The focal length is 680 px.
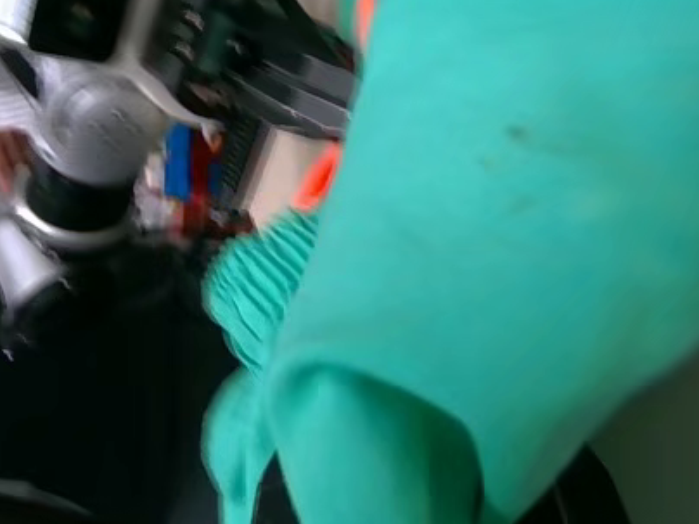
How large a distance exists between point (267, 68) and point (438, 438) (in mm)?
173

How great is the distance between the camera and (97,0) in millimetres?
203

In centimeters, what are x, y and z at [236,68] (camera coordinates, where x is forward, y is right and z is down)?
(21.6, -3.6, -6.2)

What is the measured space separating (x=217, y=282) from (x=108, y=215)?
233mm

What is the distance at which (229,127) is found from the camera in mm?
243

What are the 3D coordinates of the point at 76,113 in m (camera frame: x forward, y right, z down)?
(0.310, -0.124, -0.068)

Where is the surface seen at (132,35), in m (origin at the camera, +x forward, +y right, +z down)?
(0.215, -0.069, -0.072)

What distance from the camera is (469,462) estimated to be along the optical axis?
0.204 feet

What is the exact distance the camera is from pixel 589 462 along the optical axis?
2.63 inches

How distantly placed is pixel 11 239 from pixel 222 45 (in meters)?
0.221

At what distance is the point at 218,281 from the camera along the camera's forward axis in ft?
0.518

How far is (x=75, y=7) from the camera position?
0.199 meters

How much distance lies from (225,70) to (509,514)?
0.183 meters

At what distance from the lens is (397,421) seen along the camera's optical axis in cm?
6.0

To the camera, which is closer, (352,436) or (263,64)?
(352,436)

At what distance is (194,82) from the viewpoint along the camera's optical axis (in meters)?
0.222

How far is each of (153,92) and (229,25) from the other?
42 millimetres

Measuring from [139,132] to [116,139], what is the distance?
11mm

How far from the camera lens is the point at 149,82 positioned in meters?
0.228
